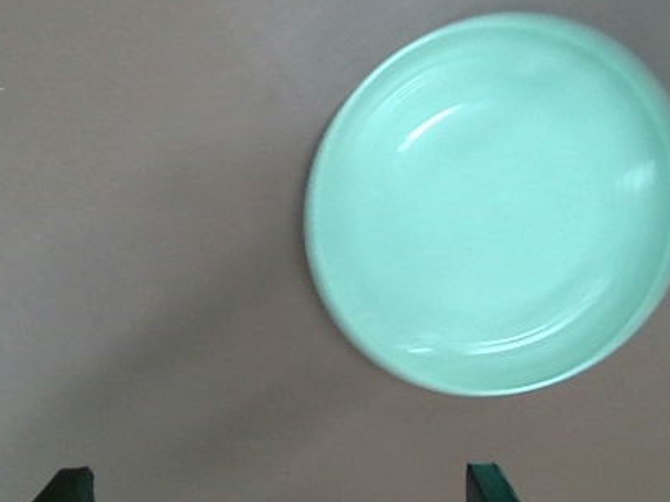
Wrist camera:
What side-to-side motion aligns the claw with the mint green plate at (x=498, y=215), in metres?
right 0.110 m
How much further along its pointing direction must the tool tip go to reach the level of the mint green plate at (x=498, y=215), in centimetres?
around 19.0 cm
